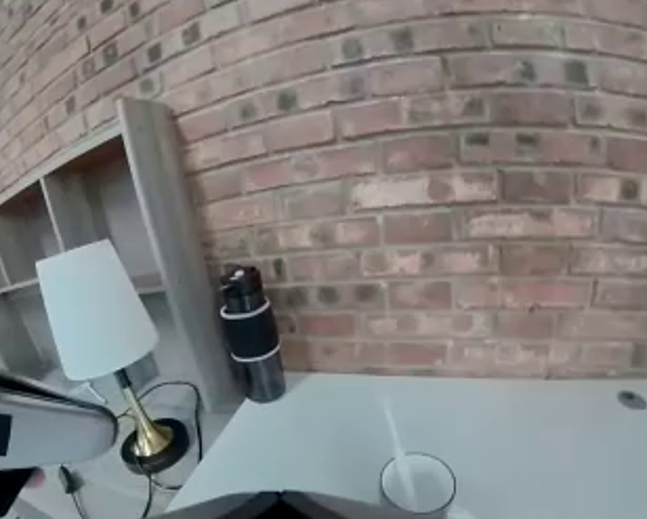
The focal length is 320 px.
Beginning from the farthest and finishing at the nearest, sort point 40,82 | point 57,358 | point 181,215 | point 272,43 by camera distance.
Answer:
point 57,358 > point 40,82 > point 181,215 > point 272,43

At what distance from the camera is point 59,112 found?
0.638 meters

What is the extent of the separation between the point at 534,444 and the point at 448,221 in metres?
0.369

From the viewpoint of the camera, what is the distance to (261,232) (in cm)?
60.0

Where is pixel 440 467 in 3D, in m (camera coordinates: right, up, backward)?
(0.130, -0.209, -0.282)

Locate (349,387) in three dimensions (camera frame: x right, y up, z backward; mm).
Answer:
(55, -243, -583)

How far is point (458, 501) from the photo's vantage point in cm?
31.8

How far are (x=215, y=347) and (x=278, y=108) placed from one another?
46.8 centimetres

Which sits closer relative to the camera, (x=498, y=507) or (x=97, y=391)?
(x=498, y=507)

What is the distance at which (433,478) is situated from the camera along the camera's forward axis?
27.8 cm

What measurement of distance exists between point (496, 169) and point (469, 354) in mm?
321

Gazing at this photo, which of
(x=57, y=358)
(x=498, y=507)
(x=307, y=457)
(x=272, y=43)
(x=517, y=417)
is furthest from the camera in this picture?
(x=57, y=358)

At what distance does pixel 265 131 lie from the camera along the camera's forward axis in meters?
0.553

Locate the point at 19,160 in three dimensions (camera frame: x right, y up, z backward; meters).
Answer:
(-0.856, 0.347, -0.710)

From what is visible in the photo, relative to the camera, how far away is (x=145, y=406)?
0.591 metres

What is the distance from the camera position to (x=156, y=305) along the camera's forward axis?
2.245 feet

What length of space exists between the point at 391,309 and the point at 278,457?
12.73 inches

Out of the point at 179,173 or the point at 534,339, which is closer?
the point at 534,339

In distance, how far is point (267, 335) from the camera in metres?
0.534

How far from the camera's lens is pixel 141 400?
0.617m

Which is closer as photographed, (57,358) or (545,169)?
(545,169)

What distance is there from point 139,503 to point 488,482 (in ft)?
1.688

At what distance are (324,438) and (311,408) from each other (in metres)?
0.081
